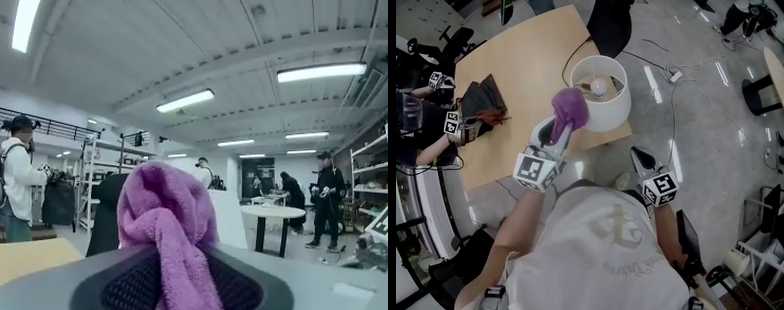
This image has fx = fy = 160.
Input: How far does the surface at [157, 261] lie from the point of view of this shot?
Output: approximately 8 cm
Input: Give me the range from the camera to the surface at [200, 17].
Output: approximately 147 cm
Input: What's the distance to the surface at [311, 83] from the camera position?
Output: approximately 246 cm
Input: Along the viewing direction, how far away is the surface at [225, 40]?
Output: approximately 181 cm
